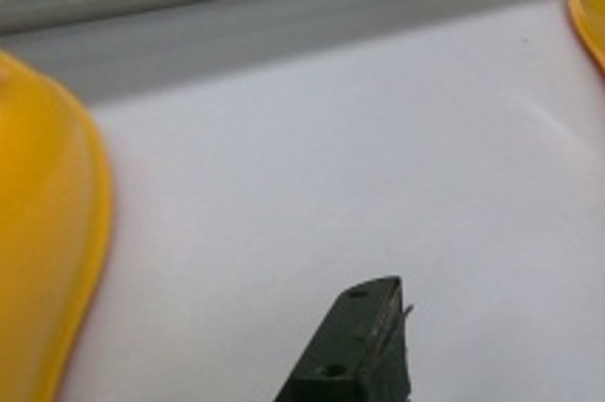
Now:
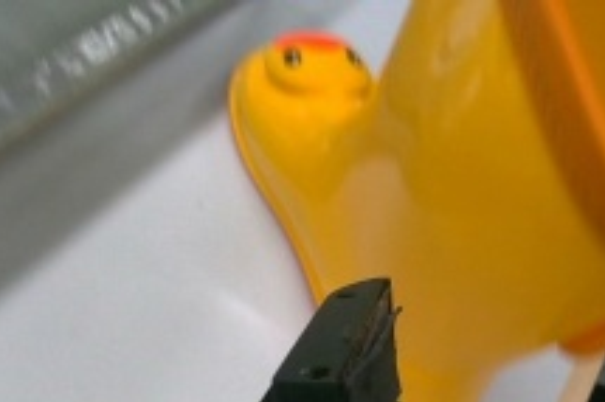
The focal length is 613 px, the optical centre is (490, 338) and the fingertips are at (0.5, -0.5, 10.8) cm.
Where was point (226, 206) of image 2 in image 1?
[547, 44]
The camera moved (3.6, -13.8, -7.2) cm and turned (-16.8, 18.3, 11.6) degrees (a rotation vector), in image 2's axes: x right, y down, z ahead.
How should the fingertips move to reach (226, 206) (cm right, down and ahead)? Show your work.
In image 1: (547, 44)
Lens distortion: small
With the camera's turn undone = (547, 44) rotated by (16.8, -18.3, -11.6) degrees = (238, -228)
Disparity in y = -228 − 206 = -434 px
Pixels from centre = -228 − 338 = -566 px
Depth = (focal length × move down − pixels from centre × move ahead) ÷ disparity = (613 × (-13.8) − (-566) × (-7.2)) ÷ (-434) = (-8459.4 − 4075.2) ÷ (-434) = -12534.6 ÷ (-434) = 28.9 cm
Right of the camera = (x − centre x) × depth ÷ focal length = (226 − 490) × 28.9 ÷ 613 = -12.4 cm
Down from the camera = (y − centre y) × depth ÷ focal length = (206 − 338) × 28.9 ÷ 613 = -6.2 cm
Offset = (right, down, depth) − fingertips = (-12.4, -6.2, 28.9) − (0.5, -0.5, 10.8) = (-12.9, -5.7, 18.1) cm
Is that point where the fingertips would close? no
